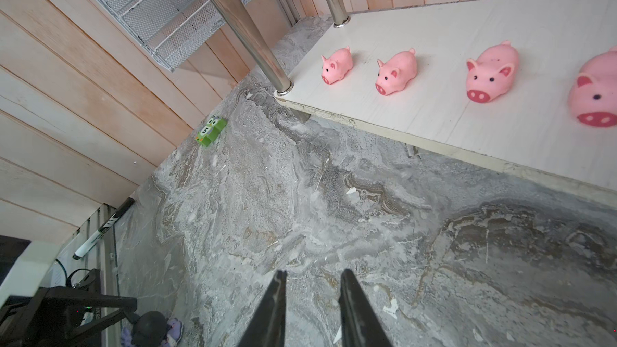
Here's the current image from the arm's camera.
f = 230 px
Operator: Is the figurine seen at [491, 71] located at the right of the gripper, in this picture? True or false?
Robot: true
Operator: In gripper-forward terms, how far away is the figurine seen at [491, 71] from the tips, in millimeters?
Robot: approx. 126 mm
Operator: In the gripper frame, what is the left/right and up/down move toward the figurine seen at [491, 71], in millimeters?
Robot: right 137 mm, up 60 mm
